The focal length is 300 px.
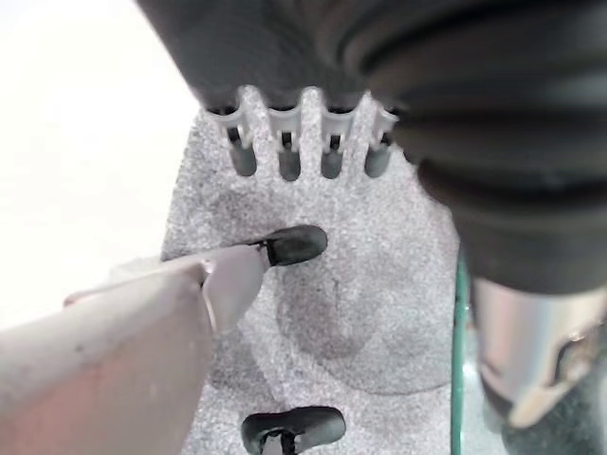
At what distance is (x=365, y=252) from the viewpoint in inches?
24.28

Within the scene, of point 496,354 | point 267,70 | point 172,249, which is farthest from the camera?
point 172,249

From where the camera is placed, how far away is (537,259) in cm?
6.1

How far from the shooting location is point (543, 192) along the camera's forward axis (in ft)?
0.145

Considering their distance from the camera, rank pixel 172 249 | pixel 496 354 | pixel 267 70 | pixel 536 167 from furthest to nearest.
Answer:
pixel 172 249
pixel 496 354
pixel 267 70
pixel 536 167

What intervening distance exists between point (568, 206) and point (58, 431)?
15.1 cm

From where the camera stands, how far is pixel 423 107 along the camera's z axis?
0.053 m

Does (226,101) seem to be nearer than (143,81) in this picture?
Yes

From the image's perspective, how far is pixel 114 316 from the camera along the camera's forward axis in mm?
154

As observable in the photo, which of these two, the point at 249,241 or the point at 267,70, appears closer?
the point at 267,70

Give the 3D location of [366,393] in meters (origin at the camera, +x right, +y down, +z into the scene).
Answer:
(0.119, 0.312, 0.624)

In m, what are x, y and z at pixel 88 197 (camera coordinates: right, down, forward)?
(-0.439, -0.095, 0.594)

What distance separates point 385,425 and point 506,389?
62.5cm

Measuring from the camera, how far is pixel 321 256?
61.1cm

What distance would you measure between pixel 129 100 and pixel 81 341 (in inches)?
24.38

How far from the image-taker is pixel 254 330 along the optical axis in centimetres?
60.9

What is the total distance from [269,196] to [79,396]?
511mm

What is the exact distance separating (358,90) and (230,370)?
2.071 feet

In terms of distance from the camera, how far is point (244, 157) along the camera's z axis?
0.198 meters

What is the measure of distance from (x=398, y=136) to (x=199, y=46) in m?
0.048

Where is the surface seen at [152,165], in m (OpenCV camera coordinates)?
(-0.314, -0.159, 0.595)

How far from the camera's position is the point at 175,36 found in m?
0.063

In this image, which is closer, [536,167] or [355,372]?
[536,167]
